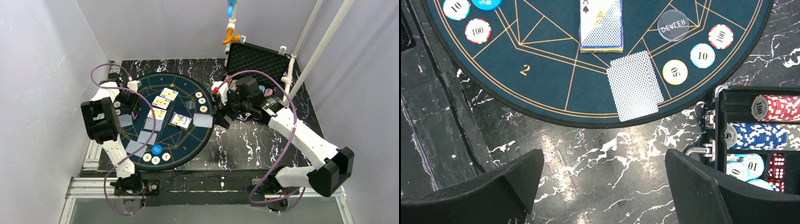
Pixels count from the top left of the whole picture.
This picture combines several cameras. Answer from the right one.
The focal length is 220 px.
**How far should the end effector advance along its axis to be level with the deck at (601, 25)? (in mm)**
246 millimetres

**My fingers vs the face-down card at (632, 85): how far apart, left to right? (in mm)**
45 millimetres right

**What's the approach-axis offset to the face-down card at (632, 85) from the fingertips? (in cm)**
19.0 centimetres

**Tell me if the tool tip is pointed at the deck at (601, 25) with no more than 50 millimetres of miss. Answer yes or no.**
yes

